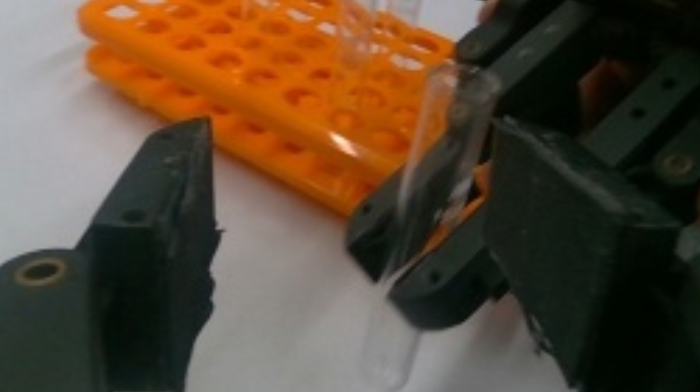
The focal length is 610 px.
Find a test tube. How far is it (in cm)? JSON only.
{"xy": [463, 88], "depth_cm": 12.8}
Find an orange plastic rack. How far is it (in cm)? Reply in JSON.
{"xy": [197, 54], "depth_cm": 29.1}
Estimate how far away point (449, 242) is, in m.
0.144
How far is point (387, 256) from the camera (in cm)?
15.6
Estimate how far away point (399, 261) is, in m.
0.153
